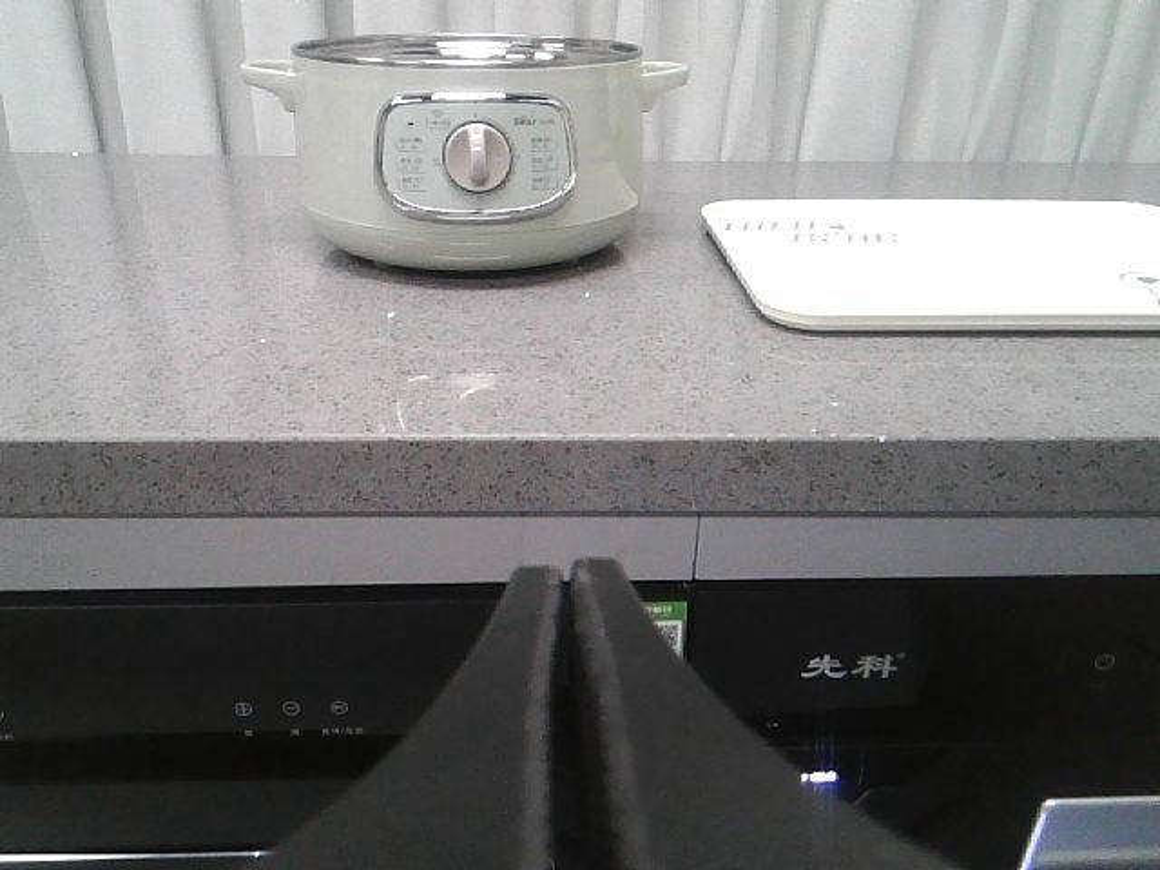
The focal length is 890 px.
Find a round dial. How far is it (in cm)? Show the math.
Position in the image: (477, 153)
Endpoints: (477, 122), (477, 191)
Size in the image = 191 - 122 = 69 px
Real size ≈ 3.9 cm
Depth = focal length * real size / size in the image = 890 * 3.9 / 69 = 50.3 cm
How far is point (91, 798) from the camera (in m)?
0.487
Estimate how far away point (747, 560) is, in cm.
44.2
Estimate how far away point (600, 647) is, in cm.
9.2
